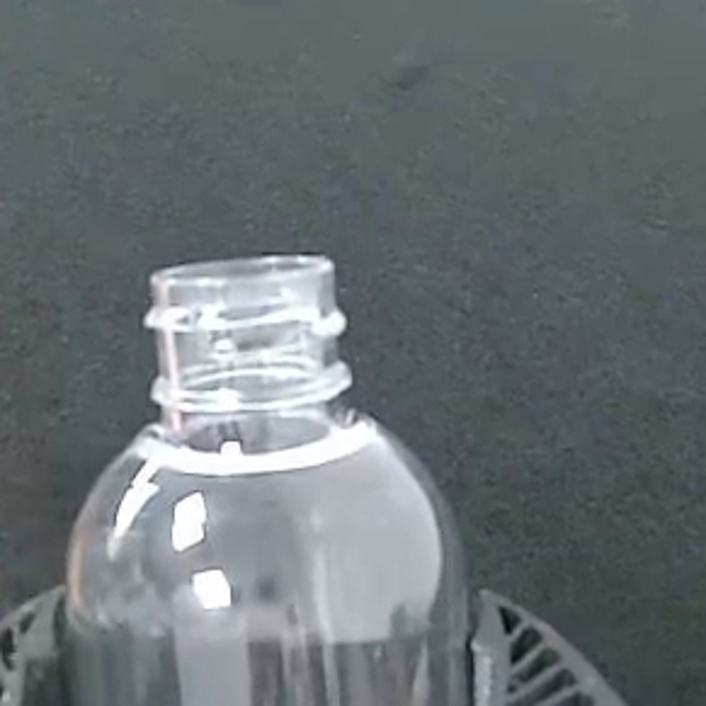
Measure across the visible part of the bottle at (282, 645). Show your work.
True span ≈ 4.1 cm
Edge pixels: (69, 653), (467, 639)
Span in the image = √((467 - 69)² + (653 - 639)²) = 398 px
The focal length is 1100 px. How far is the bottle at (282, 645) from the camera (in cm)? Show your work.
Distance = focal length · true span / span in the image = 1100 · 4.1 / 398 = 11.3 cm
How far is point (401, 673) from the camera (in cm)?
10.7
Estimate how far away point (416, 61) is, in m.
0.34
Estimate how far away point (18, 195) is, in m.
0.33
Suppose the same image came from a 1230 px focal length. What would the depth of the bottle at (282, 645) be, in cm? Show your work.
Distance = focal length · true span / span in the image = 1230 · 4.1 / 398 = 12.7 cm
